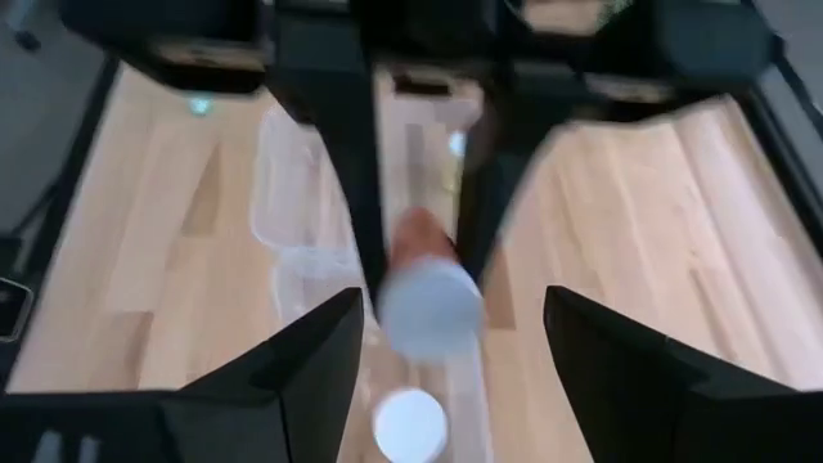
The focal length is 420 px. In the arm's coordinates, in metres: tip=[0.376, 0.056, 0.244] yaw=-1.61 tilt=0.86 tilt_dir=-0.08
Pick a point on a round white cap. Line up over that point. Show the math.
Round white cap: pixel (409, 426)
Spot straight below the gripper: (458, 307)
Gap right in the image ≈ -0.007 m
Gap up in the image ≈ -0.015 m
Image right, in the arm's axes = (cos(yaw), sin(yaw)) = (cos(-1.61), sin(-1.61)) = (-0.039, -0.999)
Image up, in the arm's axes = (-sin(yaw), cos(yaw)) = (0.999, -0.039)
Move = gap right × image right + gap up × image up = -0.007 × (-0.039, -0.999) + (-0.015) × (0.999, -0.039) = (-0.015, 0.008) m
Goal = tip + move = (0.376, 0.056) + (-0.015, 0.008) = (0.361, 0.064) m
Length of the move = √((-0.015)² + 0.008²) = 0.017 m
Lined up already (within 0.02 m)? 0.017 < 0.02, so yes
